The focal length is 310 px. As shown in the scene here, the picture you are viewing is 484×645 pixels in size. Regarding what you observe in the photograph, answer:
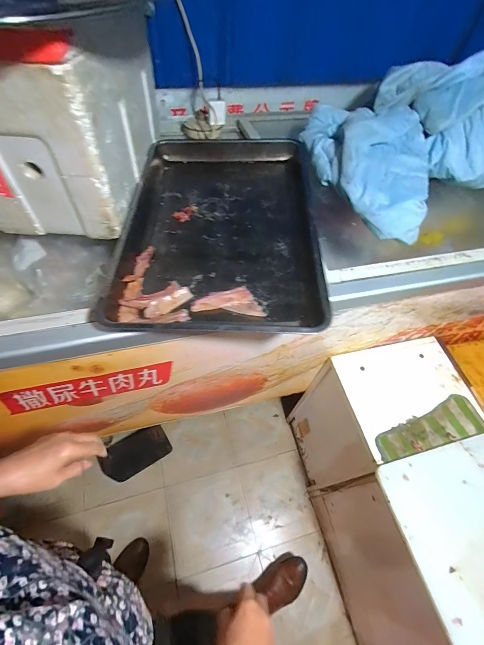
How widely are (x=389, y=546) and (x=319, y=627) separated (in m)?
0.437

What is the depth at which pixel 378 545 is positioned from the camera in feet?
3.216

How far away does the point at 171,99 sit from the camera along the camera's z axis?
120.8cm

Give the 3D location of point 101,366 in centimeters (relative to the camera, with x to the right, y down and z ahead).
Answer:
(-29.3, 9.2, 64.2)

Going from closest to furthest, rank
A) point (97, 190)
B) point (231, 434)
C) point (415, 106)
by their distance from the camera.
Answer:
point (97, 190), point (415, 106), point (231, 434)

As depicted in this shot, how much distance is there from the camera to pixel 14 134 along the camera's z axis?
520 mm

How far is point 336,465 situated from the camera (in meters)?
1.072

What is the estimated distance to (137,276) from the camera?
61.5 centimetres

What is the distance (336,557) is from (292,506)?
23.1 centimetres

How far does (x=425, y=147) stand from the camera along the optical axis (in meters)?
0.831

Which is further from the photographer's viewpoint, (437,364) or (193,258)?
(437,364)

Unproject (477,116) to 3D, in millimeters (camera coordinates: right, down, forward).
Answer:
(594, -522, 780)

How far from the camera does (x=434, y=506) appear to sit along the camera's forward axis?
687 mm

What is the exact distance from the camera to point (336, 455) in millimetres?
1022

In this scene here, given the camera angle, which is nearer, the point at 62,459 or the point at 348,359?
the point at 62,459

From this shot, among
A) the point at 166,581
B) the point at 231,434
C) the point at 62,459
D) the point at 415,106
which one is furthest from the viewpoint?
the point at 231,434

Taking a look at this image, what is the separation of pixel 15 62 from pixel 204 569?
58.41 inches

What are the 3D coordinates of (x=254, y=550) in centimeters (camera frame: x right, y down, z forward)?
(4.8, 88.9, 120.5)

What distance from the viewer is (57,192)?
1.944ft

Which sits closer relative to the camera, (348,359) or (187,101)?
(348,359)

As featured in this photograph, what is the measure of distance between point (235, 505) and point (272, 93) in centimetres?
166.5

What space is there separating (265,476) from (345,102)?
168.2 centimetres

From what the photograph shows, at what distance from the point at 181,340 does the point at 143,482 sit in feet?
3.285
